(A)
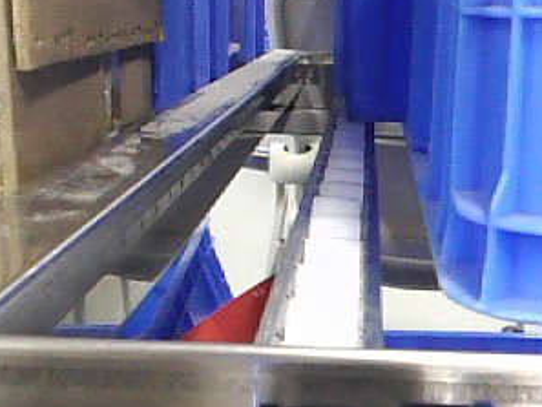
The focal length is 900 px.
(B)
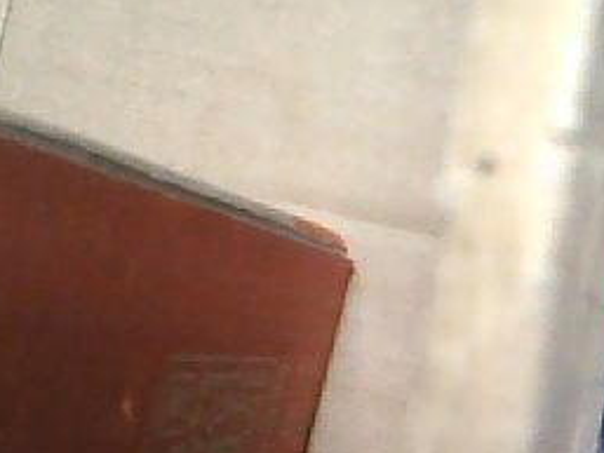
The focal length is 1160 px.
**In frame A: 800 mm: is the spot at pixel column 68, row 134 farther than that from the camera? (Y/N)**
N

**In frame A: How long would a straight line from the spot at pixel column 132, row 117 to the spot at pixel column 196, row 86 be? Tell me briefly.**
Roughly 135 mm in a straight line.

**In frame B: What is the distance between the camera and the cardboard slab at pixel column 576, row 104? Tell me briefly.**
95 mm.

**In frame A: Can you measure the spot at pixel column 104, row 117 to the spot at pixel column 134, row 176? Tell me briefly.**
I get 100 mm.

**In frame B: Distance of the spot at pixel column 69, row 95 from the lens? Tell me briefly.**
The spot at pixel column 69, row 95 sits about 308 mm away.

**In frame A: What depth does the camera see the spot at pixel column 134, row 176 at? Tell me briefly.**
Estimated at 402 mm.

